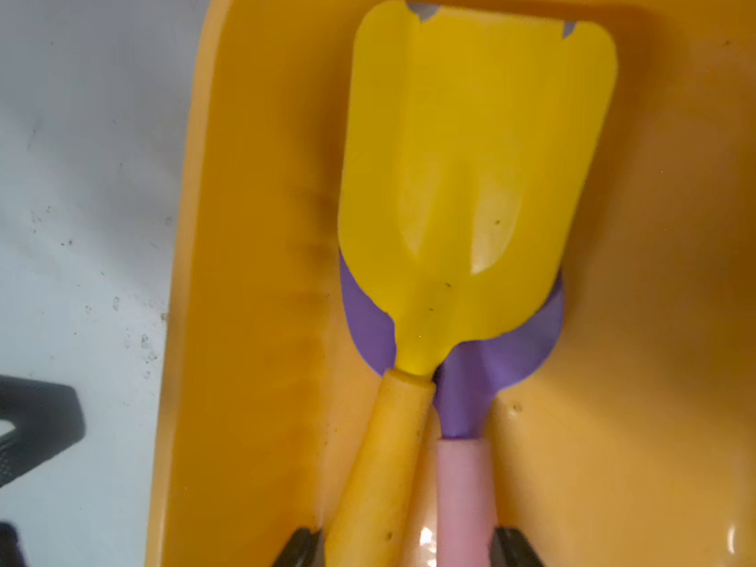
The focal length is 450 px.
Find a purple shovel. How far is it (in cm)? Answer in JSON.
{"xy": [485, 366], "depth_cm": 13.8}
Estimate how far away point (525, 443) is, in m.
0.14
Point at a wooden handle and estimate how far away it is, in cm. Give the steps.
Position in the image: (364, 535)
Edges: (327, 528), (399, 548)
Size in the image = √((399 - 327)² + (548 - 528)²) = 75 px
True size ≈ 2.3 cm
Depth = focal length · true size / size in the image = 450 · 2.3 / 75 = 13.8 cm
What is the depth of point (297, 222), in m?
0.14
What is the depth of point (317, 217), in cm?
14.7
